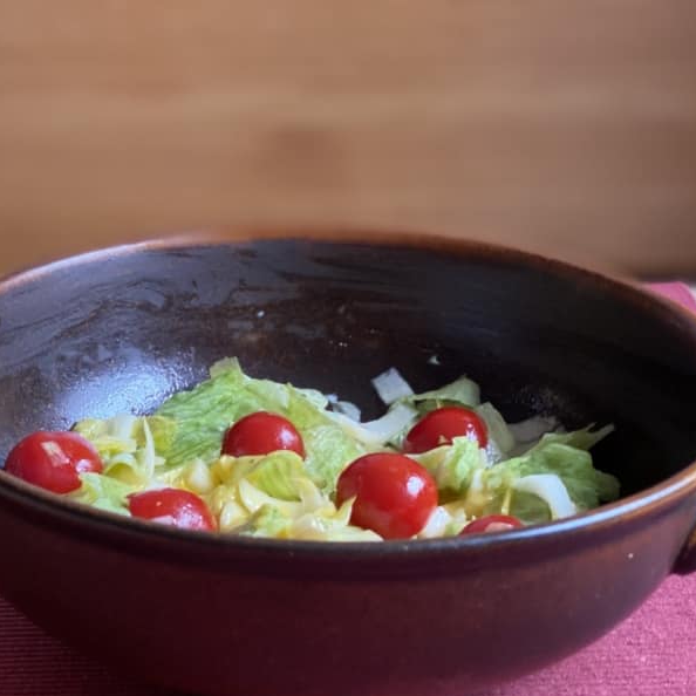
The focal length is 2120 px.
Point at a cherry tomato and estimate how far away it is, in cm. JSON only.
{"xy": [389, 493], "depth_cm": 55.9}
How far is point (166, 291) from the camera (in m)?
0.638
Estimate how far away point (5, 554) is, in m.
0.499
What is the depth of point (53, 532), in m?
0.481
